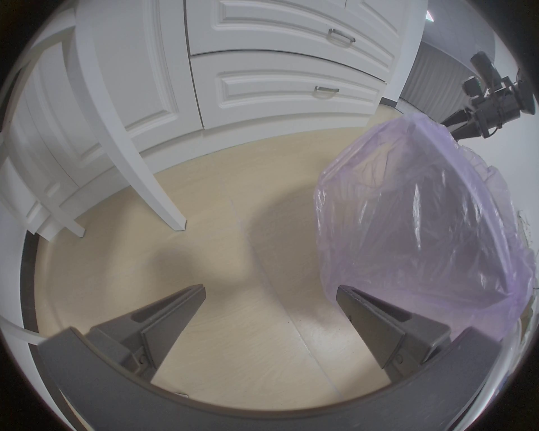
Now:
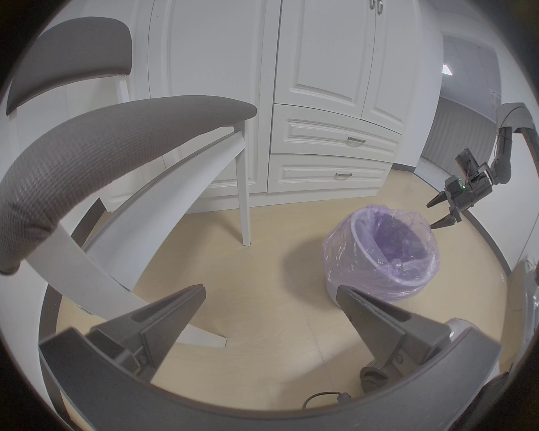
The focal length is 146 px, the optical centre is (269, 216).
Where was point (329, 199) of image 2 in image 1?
[307, 130]
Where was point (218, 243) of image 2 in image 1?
[137, 236]
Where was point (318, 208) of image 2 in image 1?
[294, 143]
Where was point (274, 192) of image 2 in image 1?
[217, 127]
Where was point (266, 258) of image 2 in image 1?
[215, 247]
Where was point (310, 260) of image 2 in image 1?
[295, 234]
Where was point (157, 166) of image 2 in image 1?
out of view
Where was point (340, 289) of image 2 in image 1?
on the gripper
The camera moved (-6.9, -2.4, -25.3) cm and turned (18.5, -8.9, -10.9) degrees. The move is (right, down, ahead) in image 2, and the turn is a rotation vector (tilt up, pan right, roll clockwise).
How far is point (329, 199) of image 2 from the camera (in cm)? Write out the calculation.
Match in image 1: (307, 130)
Lens distortion: too large to triangulate
Depth ≈ 79.4 cm
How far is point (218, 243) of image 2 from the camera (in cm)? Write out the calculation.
Match in image 1: (137, 236)
Lens distortion: too large to triangulate
Depth ≈ 52.7 cm
